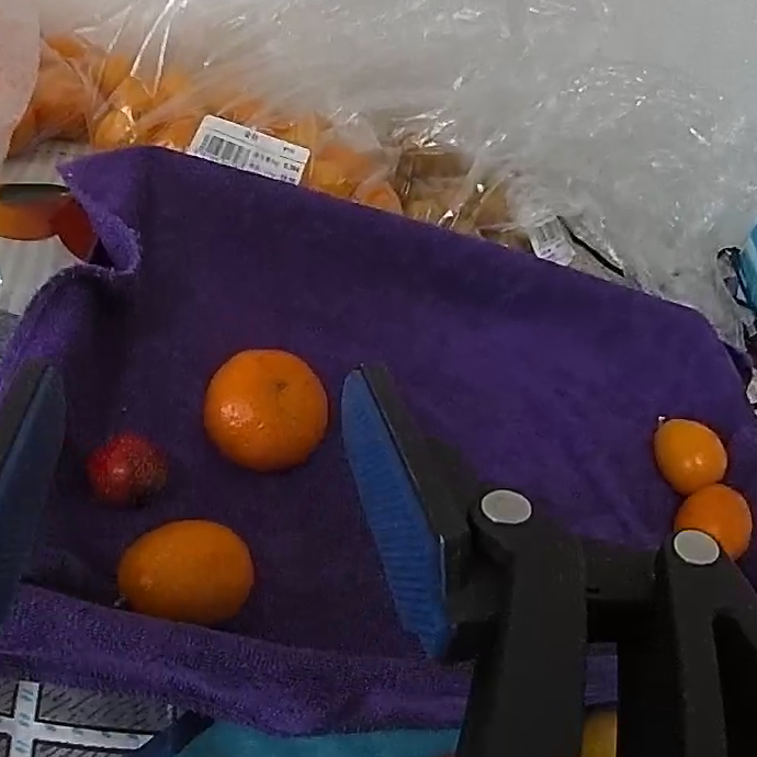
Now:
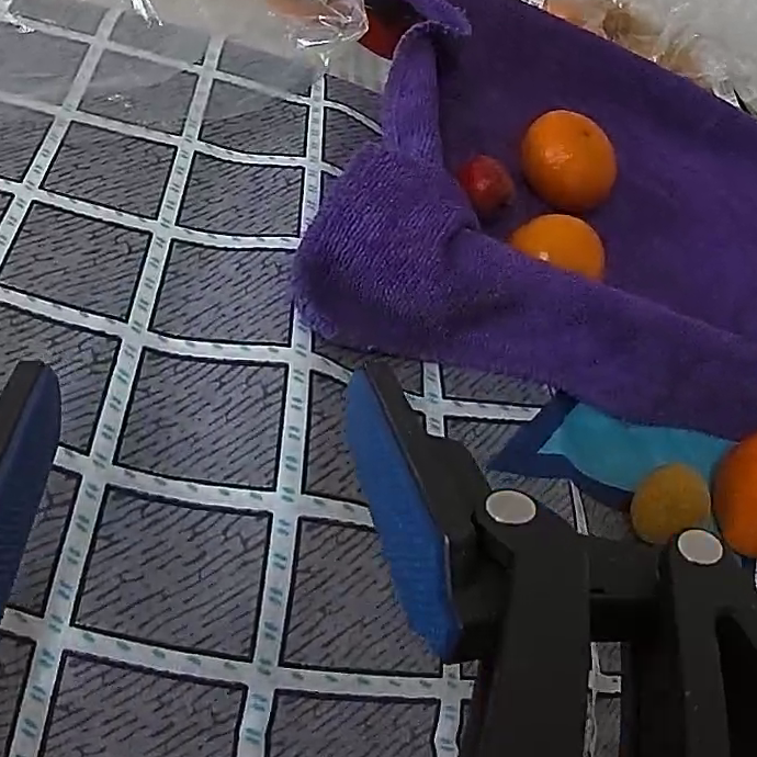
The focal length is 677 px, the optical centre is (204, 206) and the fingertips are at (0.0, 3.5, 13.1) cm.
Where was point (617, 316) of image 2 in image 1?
[239, 664]
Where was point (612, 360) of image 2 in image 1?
[245, 696]
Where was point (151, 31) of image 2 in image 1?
out of view
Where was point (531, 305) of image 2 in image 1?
[116, 659]
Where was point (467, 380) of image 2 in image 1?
[69, 701]
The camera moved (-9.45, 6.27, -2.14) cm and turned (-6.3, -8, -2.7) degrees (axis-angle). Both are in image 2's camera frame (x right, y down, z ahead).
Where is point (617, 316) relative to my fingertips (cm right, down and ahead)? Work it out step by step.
In image 1: (239, 664)
Lens distortion: too large to triangulate
Estimated depth ≈ 16.1 cm
Right of the camera ≈ 11.5 cm
Down from the camera ≈ 3.1 cm
Offset = (right, down, depth) − fingertips = (11.5, 3.1, 16.1) − (0.0, 3.5, 13.1) = (11.5, -0.4, 3.0) cm
Between the fingers? no
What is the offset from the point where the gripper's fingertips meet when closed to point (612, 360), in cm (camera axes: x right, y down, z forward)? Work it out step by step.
In image 1: (245, 696)
Lens distortion: too large to triangulate
Estimated depth ≈ 16.7 cm
Right of the camera ≈ 11.9 cm
Down from the camera ≈ 4.5 cm
Offset = (right, down, depth) − fingertips = (11.9, 4.5, 16.7) − (0.0, 3.5, 13.1) = (11.9, 1.0, 3.6) cm
Between the fingers? no
